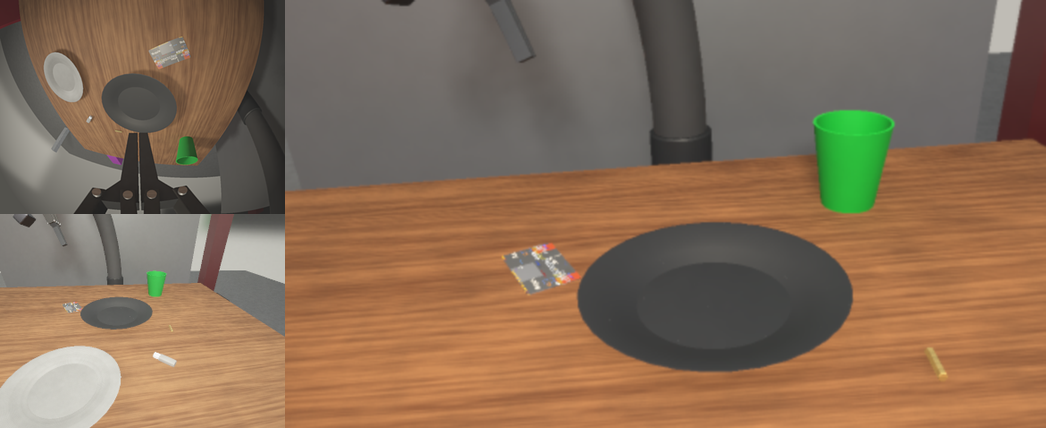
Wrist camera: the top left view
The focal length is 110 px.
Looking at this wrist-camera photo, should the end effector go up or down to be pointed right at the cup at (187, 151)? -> down
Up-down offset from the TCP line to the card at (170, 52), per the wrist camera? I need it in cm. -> up 9.6 centimetres
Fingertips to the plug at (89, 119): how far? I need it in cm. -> 42.0 centimetres
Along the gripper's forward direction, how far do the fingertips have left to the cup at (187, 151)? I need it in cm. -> 19.4 centimetres
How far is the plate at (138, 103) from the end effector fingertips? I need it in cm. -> 25.3 centimetres
